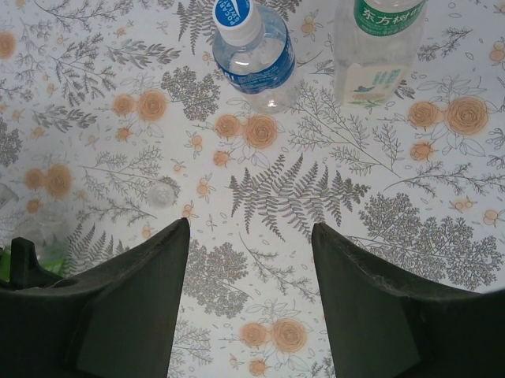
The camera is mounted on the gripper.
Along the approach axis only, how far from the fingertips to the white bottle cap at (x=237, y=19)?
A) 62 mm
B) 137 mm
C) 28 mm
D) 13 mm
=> B) 137 mm
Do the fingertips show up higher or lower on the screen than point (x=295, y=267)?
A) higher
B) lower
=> A) higher
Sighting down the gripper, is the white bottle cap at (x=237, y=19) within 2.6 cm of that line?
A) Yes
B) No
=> B) No
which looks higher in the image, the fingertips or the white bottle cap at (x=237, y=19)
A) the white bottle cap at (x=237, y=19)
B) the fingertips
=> A) the white bottle cap at (x=237, y=19)
